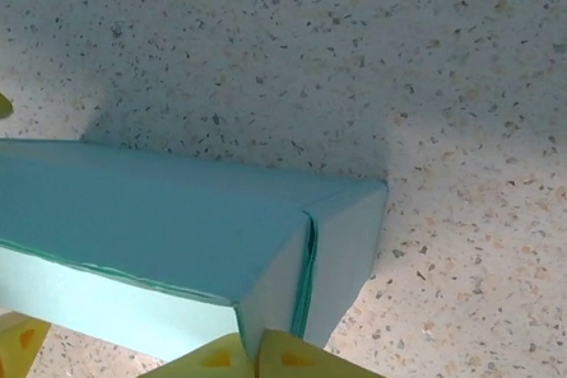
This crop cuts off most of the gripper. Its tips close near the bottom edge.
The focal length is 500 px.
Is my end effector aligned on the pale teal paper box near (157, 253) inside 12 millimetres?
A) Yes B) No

B

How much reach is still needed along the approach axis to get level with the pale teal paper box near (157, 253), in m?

0.012 metres.

